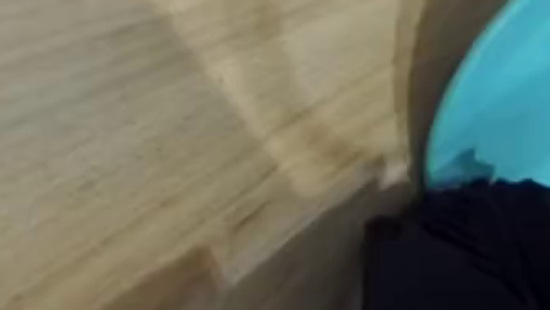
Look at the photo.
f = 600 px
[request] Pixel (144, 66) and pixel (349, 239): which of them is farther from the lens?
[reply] pixel (349, 239)
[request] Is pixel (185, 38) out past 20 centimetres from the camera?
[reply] no
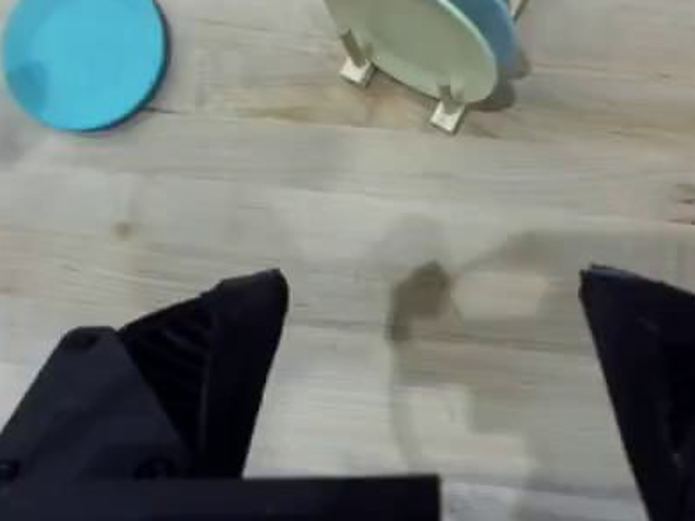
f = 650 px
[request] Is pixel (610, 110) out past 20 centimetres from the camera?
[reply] yes
